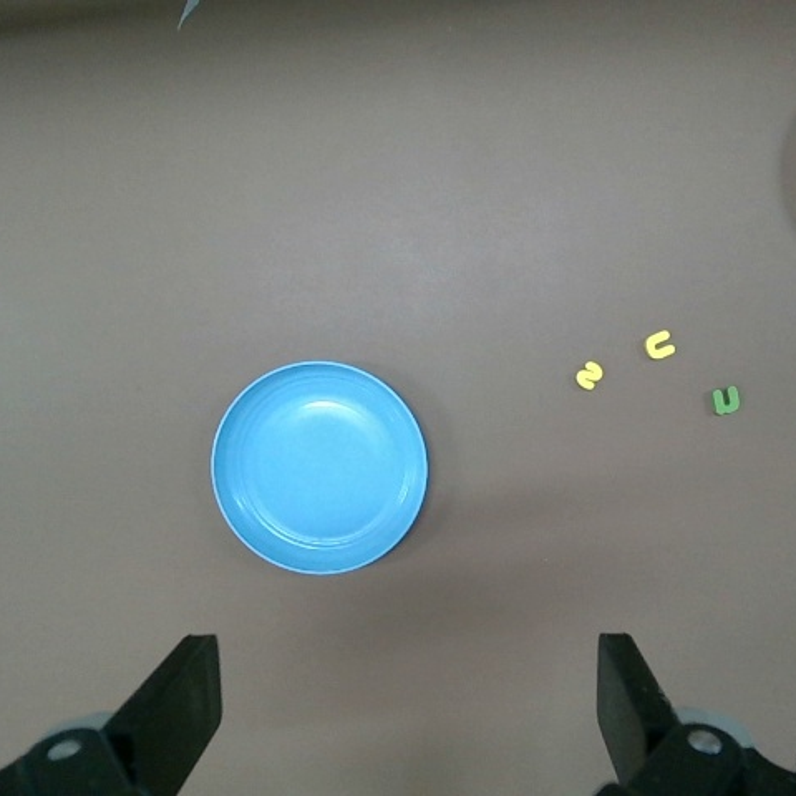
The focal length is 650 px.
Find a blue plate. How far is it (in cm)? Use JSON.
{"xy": [319, 460], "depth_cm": 60.6}
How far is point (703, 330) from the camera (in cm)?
60.7
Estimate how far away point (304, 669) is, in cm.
62.9
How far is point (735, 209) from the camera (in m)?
0.599
